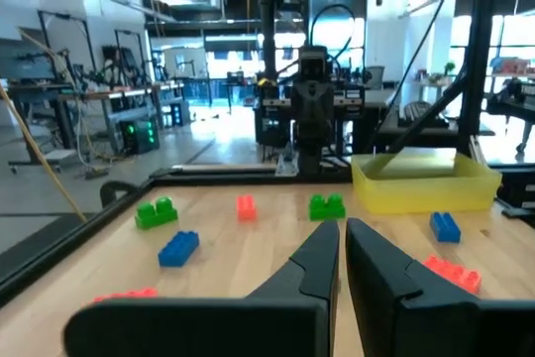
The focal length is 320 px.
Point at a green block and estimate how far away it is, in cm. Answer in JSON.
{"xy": [324, 209], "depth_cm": 56.3}
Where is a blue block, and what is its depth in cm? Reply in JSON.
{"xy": [174, 254], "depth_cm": 43.0}
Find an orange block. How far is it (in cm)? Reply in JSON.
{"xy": [463, 277], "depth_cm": 37.2}
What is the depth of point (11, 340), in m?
0.312
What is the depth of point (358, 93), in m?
0.570
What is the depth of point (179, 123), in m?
5.092
